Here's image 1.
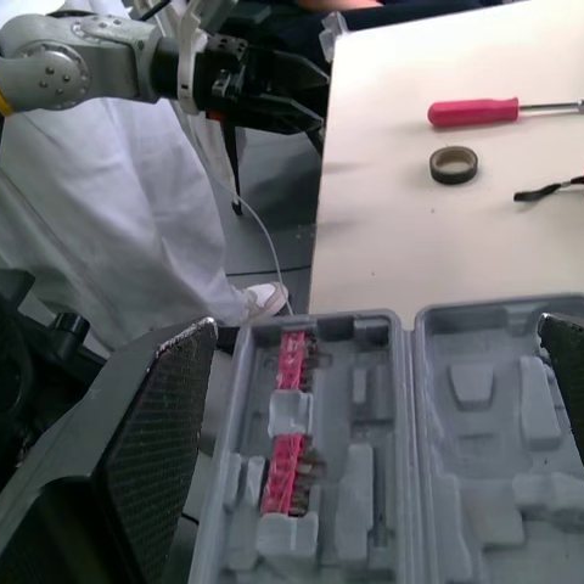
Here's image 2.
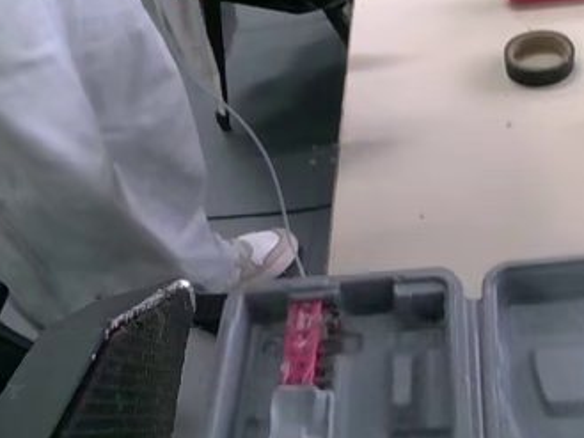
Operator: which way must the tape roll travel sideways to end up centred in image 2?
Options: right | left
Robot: left
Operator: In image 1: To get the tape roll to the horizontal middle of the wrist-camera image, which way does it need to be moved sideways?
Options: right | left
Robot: left
